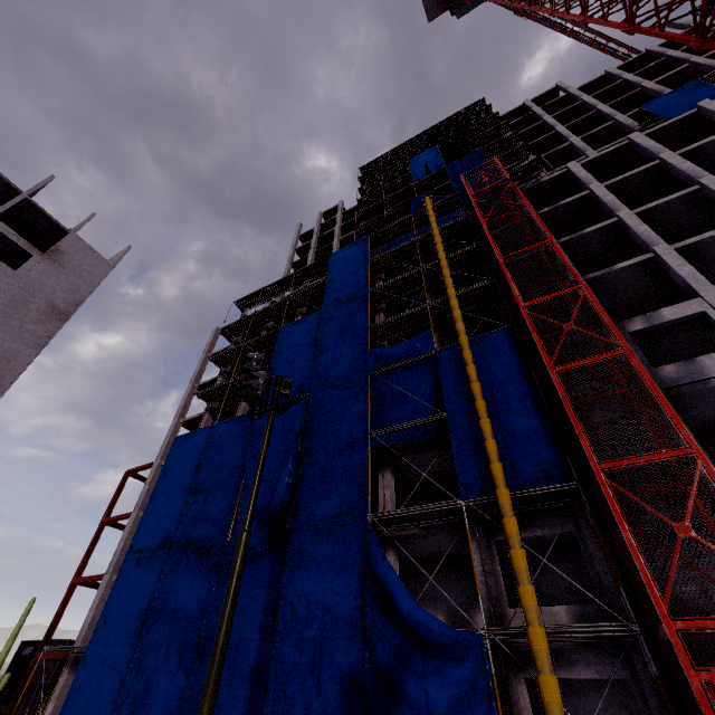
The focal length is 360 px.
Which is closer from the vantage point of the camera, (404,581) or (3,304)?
(404,581)

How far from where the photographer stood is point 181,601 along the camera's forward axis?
17.0 m

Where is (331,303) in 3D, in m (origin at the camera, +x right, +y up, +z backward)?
(-2.01, 4.15, -27.36)

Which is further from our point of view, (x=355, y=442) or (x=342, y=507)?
(x=355, y=442)

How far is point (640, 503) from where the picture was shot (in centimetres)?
1020

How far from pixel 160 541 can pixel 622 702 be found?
22.0 m

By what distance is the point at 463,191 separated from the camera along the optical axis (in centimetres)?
3625

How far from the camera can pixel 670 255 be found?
58.4 feet

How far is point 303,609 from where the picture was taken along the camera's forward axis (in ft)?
46.0

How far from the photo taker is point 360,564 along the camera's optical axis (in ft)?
46.0

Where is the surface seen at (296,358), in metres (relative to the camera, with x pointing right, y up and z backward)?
(-4.27, -0.04, -25.05)

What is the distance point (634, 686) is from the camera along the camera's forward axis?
33.2ft

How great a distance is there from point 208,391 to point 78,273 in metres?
16.6

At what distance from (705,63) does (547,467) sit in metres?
44.6

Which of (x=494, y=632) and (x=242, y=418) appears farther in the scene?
(x=242, y=418)

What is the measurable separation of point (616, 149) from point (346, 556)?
3197 cm

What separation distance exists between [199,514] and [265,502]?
16.5ft

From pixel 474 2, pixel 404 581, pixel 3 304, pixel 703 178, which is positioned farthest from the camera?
pixel 474 2

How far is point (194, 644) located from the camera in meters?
15.3

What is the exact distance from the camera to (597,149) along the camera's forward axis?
36.4m

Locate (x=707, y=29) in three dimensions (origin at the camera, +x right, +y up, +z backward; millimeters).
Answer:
(12016, 11250, -12266)

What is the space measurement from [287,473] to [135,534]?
11524 millimetres

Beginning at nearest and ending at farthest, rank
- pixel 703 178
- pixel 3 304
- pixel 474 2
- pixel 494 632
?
pixel 494 632 → pixel 703 178 → pixel 3 304 → pixel 474 2
